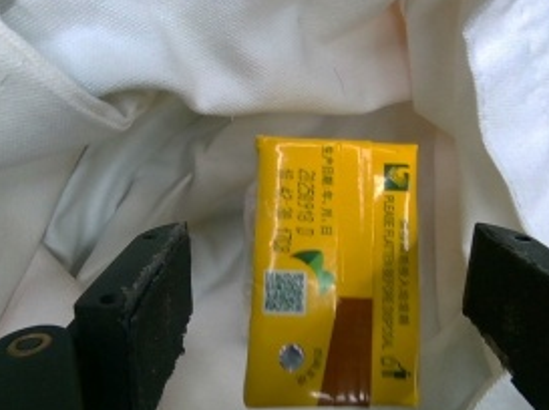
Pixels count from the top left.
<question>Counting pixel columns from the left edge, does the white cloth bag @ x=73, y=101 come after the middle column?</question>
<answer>no</answer>
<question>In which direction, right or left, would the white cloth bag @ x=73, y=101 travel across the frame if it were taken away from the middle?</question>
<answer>left</answer>
